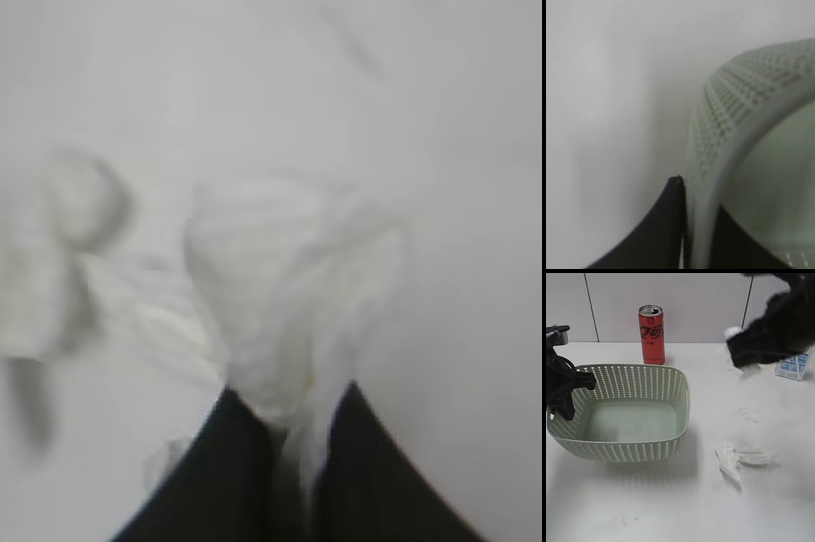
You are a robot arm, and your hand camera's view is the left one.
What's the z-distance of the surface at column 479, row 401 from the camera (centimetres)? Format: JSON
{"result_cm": 31.1}
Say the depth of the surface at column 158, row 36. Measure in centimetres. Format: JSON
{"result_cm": 36.8}
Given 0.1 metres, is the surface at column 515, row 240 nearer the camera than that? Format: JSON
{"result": false}
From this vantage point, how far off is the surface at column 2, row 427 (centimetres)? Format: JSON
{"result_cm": 35.5}
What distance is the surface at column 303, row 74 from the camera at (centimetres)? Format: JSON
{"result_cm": 34.8}
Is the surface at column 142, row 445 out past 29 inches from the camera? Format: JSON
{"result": false}
